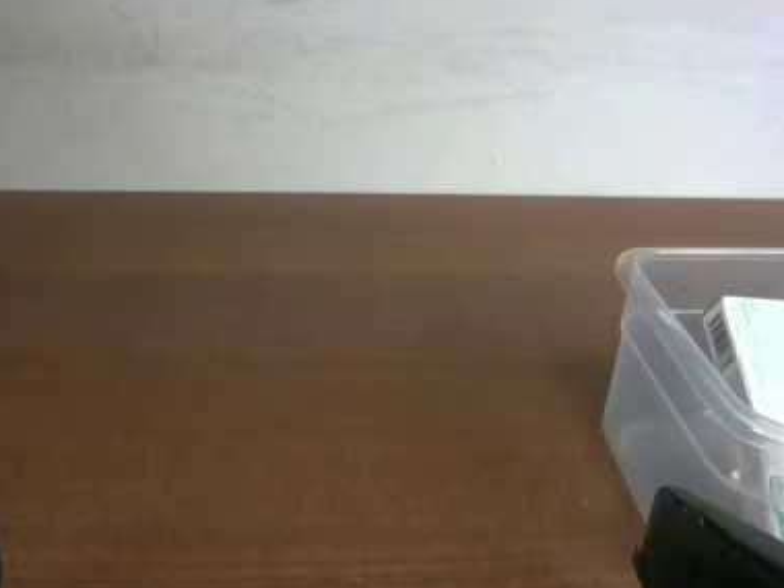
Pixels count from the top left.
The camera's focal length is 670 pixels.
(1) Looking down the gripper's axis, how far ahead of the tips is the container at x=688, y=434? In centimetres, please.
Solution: 13.0
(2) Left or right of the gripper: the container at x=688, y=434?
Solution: right
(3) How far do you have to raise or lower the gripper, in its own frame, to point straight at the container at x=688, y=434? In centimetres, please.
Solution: down by 8.6
